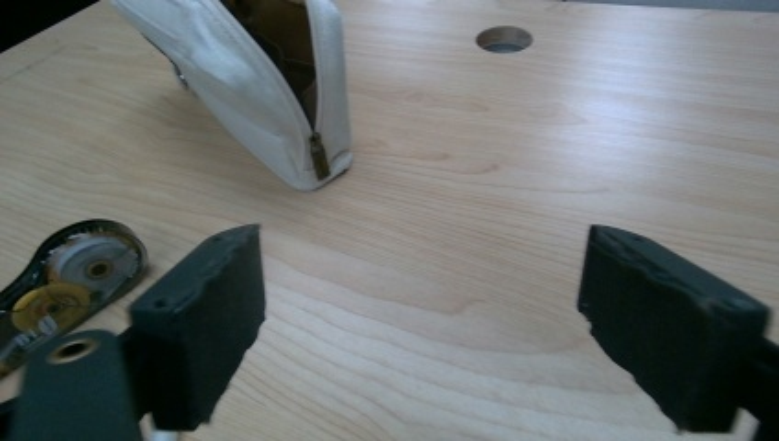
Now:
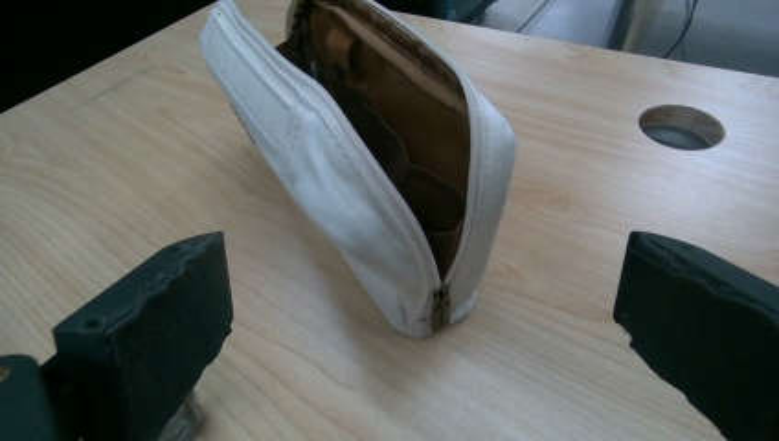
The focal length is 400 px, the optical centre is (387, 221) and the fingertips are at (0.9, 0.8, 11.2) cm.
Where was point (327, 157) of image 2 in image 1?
[210, 28]
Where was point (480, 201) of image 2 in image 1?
[324, 61]
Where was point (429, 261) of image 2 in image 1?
[295, 106]
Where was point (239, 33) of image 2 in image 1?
out of view
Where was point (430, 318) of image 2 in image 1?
[314, 167]
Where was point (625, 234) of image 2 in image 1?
[460, 108]
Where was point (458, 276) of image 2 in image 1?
[325, 127]
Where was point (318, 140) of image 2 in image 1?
[202, 18]
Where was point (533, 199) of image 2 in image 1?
[396, 97]
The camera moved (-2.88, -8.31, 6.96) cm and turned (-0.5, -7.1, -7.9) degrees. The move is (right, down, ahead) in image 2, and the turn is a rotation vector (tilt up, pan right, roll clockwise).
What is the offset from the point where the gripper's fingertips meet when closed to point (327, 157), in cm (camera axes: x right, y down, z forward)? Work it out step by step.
Match in image 1: (210, 28)
Lens distortion: small
Without the rotation = (210, 28) rotated by (0.5, 7.1, 7.9) degrees = (293, 13)
Shift in y = 13 - 157 = -144 px
Pixels from centre = 13 - 221 = -208 px
Depth = (focal length × move down - pixels from centre × move ahead) / shift = (400 × (-8.31) - (-208) × 6.96) / (-144) = (-3324 - (-1447.68)) / (-144) = -1876.32 / (-144) = 13.0 cm
Right of the camera = (x - centre x) × depth / focal length = (327 - 387) × 13.0 / 400 = -1.9 cm
Down from the camera = (y - centre y) × depth / focal length = (157 - 221) × 13.0 / 400 = -2.1 cm
Offset = (right, down, depth) - fingertips = (-1.9, -2.1, 13.0) - (0.9, 0.8, 11.2) = (-2.8, -2.9, 1.8) cm
Between the fingers? no
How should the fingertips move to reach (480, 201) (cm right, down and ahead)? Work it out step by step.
Match in image 1: (324, 61)
Lens distortion: small
Without the rotation = (324, 61) rotated by (0.5, 7.1, 7.9) degrees = (396, 55)
Shift in y = 55 - 201 = -146 px
Pixels from centre = 55 - 221 = -166 px
Depth = (focal length × move down - pixels from centre × move ahead) / shift = (400 × (-8.31) - (-166) × 6.96) / (-146) = (-3324 - (-1155.36)) / (-146) = -2168.64 / (-146) = 14.9 cm
Right of the camera = (x - centre x) × depth / focal length = (480 - 387) × 14.9 / 400 = 3.5 cm
Down from the camera = (y - centre y) × depth / focal length = (201 - 221) × 14.9 / 400 = -0.7 cm
Offset = (right, down, depth) - fingertips = (3.5, -0.7, 14.9) - (0.9, 0.8, 11.2) = (2.6, -1.5, 3.7) cm
Between the fingers? no
